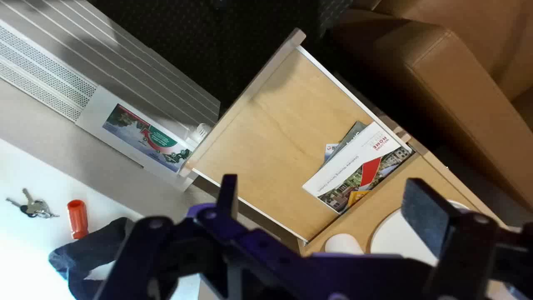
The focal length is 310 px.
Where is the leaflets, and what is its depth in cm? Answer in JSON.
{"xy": [358, 166], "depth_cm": 71.1}
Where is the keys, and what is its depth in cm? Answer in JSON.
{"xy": [35, 205], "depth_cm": 59.4}
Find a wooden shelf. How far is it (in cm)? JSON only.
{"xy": [266, 125], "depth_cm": 65.5}
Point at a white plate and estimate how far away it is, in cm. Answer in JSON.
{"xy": [395, 239], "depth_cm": 76.6}
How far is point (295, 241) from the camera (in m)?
1.006
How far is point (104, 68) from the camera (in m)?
0.732
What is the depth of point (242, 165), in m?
0.693
